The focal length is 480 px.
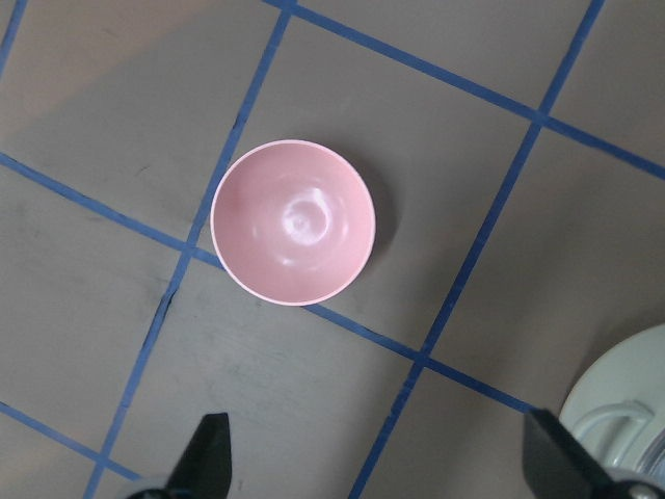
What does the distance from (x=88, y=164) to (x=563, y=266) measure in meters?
0.45

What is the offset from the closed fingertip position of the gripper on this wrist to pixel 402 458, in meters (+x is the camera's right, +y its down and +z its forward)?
(0.049, 0.138, 0.288)

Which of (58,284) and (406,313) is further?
(58,284)

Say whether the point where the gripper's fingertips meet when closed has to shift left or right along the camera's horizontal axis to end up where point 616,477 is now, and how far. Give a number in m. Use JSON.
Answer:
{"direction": "right", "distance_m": 0.164}

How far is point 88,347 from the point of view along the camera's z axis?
473 millimetres

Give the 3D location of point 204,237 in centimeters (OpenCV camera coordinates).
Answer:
(-12.5, -1.1, 45.2)

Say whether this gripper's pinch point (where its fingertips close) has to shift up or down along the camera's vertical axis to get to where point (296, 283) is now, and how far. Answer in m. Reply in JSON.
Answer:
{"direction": "up", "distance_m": 0.028}

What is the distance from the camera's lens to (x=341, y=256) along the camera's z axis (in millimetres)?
419

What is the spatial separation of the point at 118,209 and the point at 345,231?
22.0 centimetres

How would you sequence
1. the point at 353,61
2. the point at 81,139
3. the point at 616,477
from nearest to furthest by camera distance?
the point at 616,477
the point at 353,61
the point at 81,139

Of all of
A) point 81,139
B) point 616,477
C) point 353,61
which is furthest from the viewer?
point 81,139

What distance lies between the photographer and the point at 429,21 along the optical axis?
0.42 metres

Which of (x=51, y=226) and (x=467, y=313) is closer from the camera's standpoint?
(x=467, y=313)

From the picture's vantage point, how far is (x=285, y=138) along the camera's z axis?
437 millimetres

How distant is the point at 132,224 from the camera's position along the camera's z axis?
0.46 metres

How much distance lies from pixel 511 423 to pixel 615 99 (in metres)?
0.30

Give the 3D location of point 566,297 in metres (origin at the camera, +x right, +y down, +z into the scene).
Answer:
(0.202, 0.043, 0.422)

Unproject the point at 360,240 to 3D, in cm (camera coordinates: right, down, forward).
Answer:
(1.9, -0.7, 40.2)

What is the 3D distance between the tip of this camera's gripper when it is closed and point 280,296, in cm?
24.7

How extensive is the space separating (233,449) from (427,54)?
408 mm

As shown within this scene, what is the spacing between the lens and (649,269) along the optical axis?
412 millimetres

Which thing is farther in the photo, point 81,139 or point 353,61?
point 81,139

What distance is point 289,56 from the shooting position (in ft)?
1.41

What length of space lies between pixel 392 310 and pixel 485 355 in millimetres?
93

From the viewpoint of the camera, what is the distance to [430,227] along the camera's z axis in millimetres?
429

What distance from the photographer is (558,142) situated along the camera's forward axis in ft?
1.35

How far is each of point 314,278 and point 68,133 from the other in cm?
27.6
